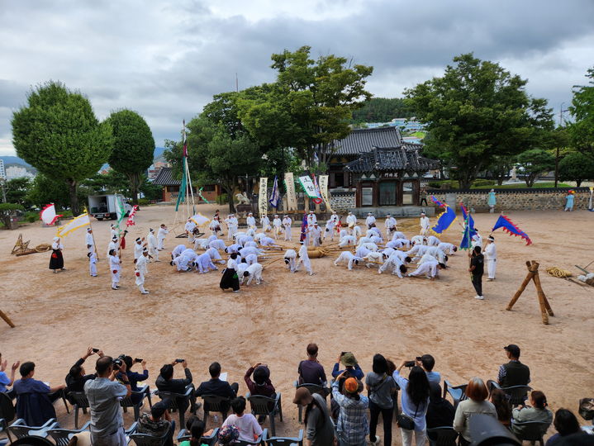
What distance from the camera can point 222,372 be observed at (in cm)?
680

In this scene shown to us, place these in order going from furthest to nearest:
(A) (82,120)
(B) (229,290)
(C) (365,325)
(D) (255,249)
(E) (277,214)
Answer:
(A) (82,120) > (E) (277,214) > (D) (255,249) > (B) (229,290) > (C) (365,325)

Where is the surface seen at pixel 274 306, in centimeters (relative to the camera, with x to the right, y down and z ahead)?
(-63, 239, 1022)

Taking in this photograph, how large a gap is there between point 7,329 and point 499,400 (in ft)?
35.7

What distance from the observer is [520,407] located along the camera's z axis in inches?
178

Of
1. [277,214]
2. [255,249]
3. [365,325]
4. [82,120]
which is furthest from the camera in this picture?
[82,120]

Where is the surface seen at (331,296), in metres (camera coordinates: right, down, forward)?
(1.05, 2.21, 10.86)

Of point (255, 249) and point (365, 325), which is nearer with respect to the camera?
point (365, 325)

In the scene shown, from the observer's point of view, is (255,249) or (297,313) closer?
(297,313)

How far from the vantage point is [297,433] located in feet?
17.0

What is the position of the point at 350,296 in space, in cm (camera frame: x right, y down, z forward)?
(162, 220, 1081)

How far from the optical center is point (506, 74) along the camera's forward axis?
2705 cm

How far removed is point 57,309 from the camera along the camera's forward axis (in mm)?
10383

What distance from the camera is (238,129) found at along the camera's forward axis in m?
33.7

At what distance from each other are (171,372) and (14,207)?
29.7m

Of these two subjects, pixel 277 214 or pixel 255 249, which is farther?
pixel 277 214

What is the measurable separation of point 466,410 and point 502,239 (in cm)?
1649

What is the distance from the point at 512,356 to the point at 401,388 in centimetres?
188

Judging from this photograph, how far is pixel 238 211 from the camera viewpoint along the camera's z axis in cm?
2627

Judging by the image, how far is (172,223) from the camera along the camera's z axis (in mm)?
27031

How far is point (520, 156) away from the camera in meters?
36.3

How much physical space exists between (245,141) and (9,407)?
26.0m

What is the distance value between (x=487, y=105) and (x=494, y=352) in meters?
25.4
